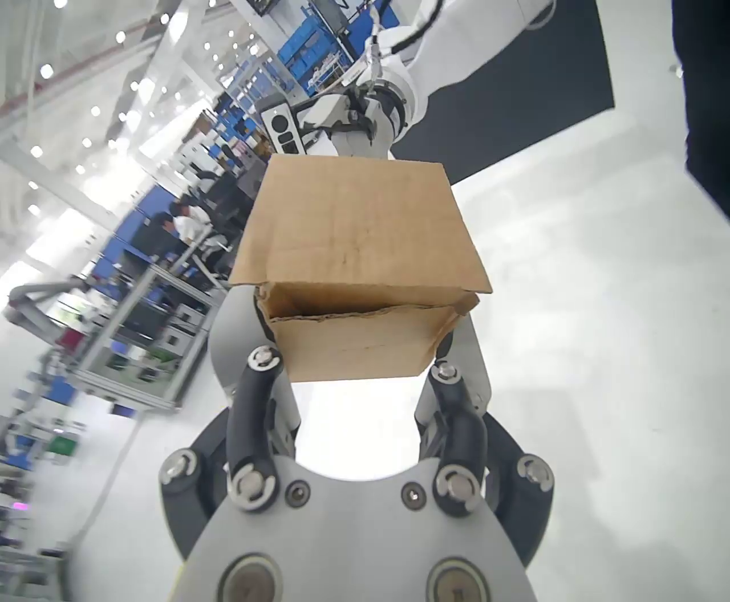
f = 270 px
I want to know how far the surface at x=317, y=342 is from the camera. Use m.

0.108 m

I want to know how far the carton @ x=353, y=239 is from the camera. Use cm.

9.8 cm

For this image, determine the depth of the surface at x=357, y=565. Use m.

0.051 m

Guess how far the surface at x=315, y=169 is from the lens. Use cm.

12.3 cm

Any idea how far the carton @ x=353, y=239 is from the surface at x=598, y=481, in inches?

12.2 in

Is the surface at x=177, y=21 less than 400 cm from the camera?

no

